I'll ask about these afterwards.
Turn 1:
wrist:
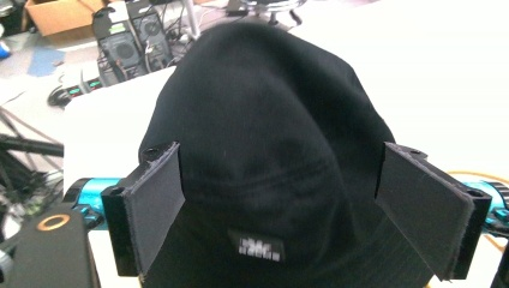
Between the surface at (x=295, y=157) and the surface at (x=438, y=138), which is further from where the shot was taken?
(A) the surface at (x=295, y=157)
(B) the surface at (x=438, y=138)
B
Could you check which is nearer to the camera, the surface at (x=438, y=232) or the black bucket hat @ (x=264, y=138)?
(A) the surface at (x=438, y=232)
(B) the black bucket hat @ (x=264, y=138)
A
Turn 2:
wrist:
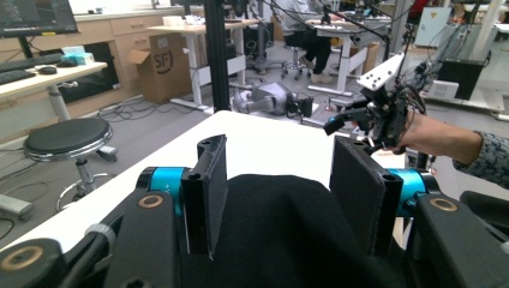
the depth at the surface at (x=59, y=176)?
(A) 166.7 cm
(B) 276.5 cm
A
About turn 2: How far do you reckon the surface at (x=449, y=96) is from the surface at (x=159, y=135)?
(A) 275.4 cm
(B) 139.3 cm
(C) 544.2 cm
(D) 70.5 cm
A
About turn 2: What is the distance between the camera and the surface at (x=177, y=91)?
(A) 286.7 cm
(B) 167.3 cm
A
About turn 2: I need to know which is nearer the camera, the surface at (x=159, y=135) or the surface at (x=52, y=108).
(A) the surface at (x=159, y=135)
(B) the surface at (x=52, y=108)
B
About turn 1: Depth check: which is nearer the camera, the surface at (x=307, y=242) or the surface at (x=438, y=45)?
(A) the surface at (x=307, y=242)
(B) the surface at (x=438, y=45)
A
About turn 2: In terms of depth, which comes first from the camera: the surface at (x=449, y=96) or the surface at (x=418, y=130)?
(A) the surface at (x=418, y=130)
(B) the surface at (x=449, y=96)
A
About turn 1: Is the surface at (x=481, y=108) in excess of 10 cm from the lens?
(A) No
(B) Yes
B
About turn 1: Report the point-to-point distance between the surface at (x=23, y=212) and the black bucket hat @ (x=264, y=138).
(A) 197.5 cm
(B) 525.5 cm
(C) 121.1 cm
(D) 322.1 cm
C
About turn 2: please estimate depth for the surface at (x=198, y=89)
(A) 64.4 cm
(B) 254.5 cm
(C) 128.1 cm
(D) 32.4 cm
B
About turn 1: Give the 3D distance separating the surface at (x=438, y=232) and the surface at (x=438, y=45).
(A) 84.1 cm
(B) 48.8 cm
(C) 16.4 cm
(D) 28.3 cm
B
